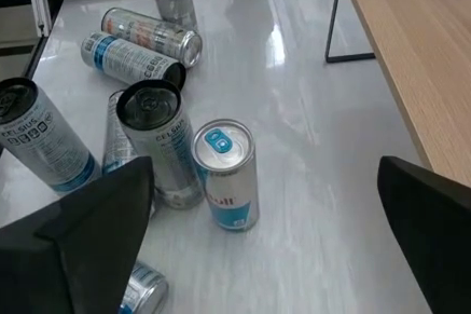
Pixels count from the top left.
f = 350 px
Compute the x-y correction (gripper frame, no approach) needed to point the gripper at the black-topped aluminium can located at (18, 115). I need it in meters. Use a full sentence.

The alignment correction needed for the black-topped aluminium can located at (18, 115) in the end effector's frame is 0.193 meters to the left and 0.045 meters down.

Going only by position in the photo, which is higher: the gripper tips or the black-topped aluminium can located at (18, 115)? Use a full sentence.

The black-topped aluminium can located at (18, 115) is higher in the photo.

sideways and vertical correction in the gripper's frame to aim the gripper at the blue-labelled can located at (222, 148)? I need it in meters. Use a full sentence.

In the gripper's own frame, pointing the fingers straight at the blue-labelled can located at (222, 148) calls for a shift of 0.021 meters to the left and 0.066 meters down.

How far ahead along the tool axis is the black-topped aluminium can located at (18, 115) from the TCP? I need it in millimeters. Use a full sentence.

In the gripper's forward direction, the gap from the tips to the black-topped aluminium can located at (18, 115) measures 178 millimeters.

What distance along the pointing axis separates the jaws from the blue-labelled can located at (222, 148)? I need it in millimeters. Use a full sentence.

Along the gripper's pointing direction, the blue-labelled can located at (222, 148) lies ahead of the fingertips by 160 millimeters.

